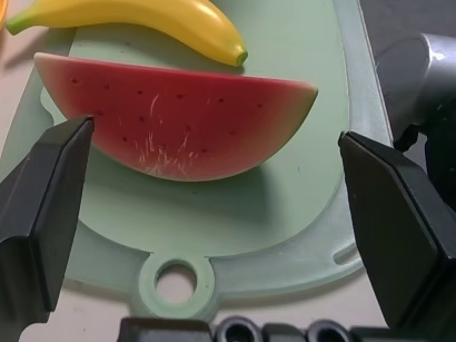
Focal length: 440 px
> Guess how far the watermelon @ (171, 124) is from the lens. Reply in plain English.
Relative to the camera, the watermelon @ (171, 124) sits at a depth of 20.0 centimeters.
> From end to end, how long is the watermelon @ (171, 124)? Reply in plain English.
Lengthwise, the watermelon @ (171, 124) comes in at around 11.1 centimeters.
